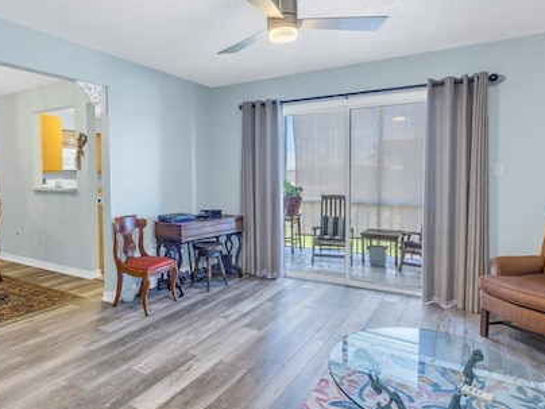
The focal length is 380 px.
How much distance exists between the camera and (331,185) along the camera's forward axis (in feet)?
15.1

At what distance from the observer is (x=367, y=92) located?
4.16 metres

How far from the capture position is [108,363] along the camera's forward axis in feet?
8.25

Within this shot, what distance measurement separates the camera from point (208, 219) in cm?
439

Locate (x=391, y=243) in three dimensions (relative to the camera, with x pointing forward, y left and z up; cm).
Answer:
(445, -133, -44)

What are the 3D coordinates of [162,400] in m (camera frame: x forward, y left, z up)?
(2.14, 0.63, -1.11)

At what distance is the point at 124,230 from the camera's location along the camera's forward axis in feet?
12.0

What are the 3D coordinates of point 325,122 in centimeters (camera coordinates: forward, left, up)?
(455, -61, 97)

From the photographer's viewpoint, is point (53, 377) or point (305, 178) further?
point (305, 178)

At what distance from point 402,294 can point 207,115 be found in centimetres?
327

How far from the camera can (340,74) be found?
4309mm

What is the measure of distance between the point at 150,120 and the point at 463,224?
11.1 ft

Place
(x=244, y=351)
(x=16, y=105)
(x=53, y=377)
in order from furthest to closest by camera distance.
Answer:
(x=16, y=105) > (x=244, y=351) > (x=53, y=377)

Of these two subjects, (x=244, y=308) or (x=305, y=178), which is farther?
(x=305, y=178)

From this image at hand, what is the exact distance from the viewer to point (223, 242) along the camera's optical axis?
4924mm

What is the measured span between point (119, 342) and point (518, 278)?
306cm

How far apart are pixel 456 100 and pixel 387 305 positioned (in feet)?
6.75

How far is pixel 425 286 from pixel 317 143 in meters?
1.95

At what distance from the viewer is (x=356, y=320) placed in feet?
11.1

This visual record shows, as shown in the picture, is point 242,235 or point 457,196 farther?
point 242,235

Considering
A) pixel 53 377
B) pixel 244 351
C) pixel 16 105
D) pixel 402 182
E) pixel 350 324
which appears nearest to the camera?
pixel 53 377

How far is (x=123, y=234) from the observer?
3.68 m

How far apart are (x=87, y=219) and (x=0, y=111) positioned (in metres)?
2.44
